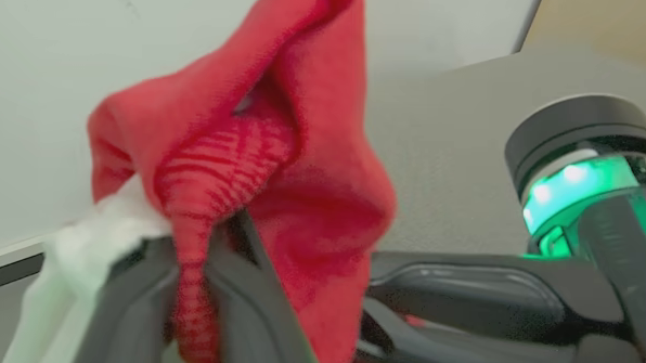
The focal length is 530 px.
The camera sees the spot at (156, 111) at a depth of 3.6 inches.
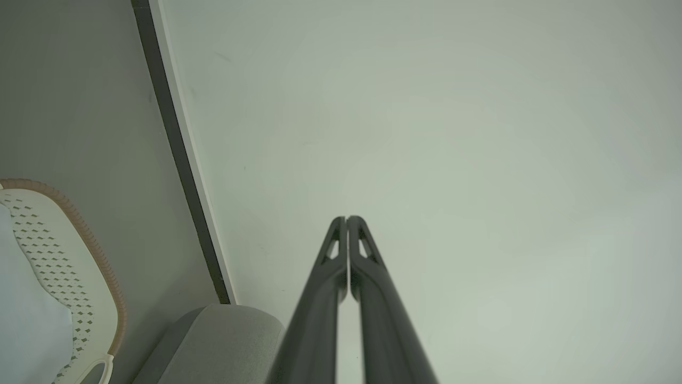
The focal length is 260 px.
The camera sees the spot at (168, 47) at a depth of 23.4 inches.
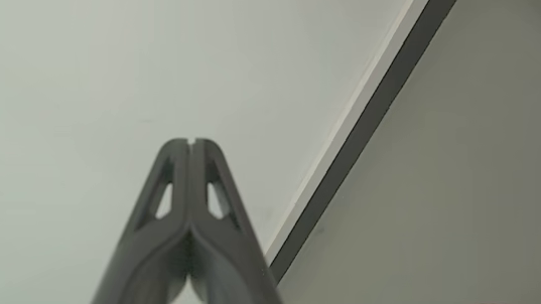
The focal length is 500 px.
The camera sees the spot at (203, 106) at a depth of 30.3 inches.
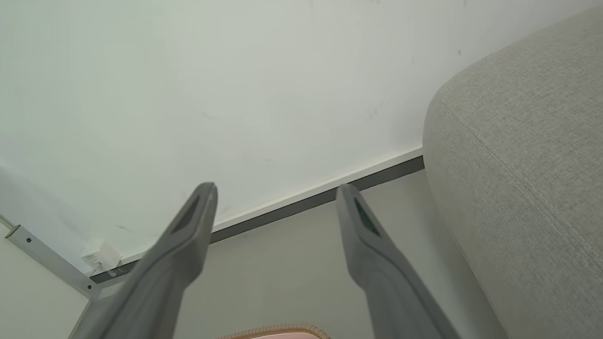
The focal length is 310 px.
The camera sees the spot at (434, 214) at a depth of 27.1 inches.
